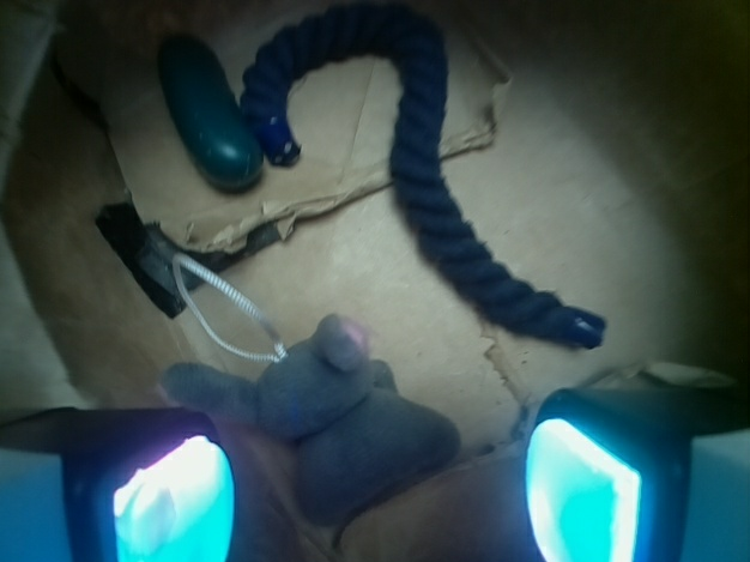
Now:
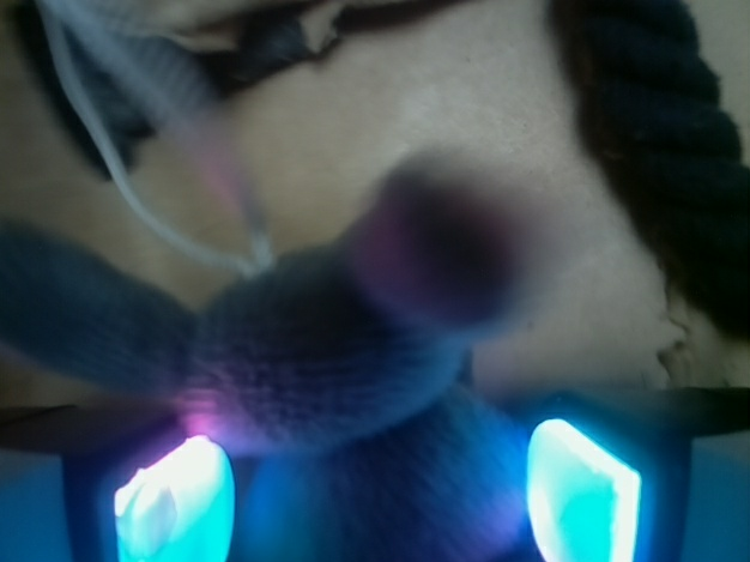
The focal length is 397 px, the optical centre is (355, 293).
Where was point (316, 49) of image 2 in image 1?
[284, 237]
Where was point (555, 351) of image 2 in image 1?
[434, 364]
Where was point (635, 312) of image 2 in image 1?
[467, 335]
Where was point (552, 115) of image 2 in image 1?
[406, 249]
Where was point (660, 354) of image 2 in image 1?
[485, 353]
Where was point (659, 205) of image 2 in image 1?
[462, 283]
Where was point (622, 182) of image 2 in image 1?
[445, 275]
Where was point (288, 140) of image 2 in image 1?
[276, 282]
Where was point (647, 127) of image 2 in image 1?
[445, 251]
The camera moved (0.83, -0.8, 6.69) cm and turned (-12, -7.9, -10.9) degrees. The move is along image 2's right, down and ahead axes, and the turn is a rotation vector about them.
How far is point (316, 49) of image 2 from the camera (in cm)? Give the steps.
Same point in image 1: (284, 237)
Lens distortion: small
Corrected for the turn = (284, 237) rotated by (12, 7.9, 10.9) degrees = (357, 142)
Shift in y = 142 − 49 = 93 px
Pixels from centre = 142 − 293 = -151 px
Depth = (focal length × move down − pixels from centre × move ahead) / shift = (397 × (-0.8) − (-151) × 6.69) / 93 = (-317.6 − (-1010.19)) / 93 = 692.59 / 93 = 7.4 cm
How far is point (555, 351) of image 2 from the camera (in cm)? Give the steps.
Same point in image 1: (434, 364)
Lens distortion: small
Corrected for the turn = (434, 364) rotated by (12, 7.9, 10.9) degrees = (483, 301)
Shift in x = 483 − 555 = -72 px
Pixels from centre = 483 − 355 = 128 px
Depth = (focal length × move right − pixels from centre × move ahead) / shift = (397 × 0.83 − 128 × 6.69) / (-72) = (329.51 − 856.32) / (-72) = -526.81 / (-72) = 7.3 cm
